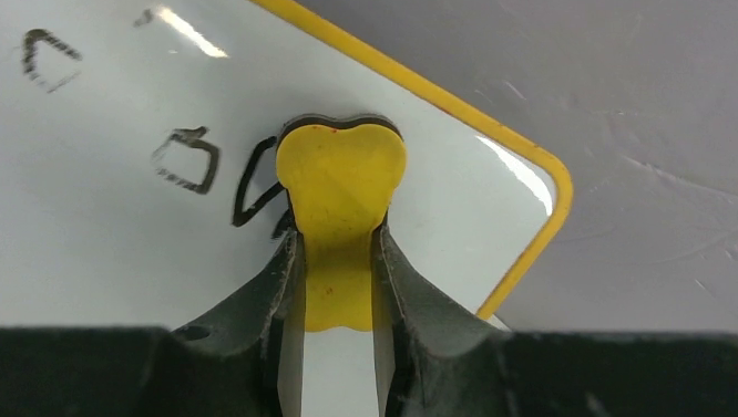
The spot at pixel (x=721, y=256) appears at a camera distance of 8.0 inches.
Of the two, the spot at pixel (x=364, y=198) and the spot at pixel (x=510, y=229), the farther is the spot at pixel (x=510, y=229).
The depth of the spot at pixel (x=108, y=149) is 5.3 inches.
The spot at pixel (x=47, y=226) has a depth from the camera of 5.6 inches.
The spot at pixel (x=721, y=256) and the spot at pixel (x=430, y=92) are 5.9 inches apart.
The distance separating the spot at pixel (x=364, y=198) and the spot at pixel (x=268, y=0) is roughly 2.4 inches.
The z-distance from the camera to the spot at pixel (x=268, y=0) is 4.8 inches.
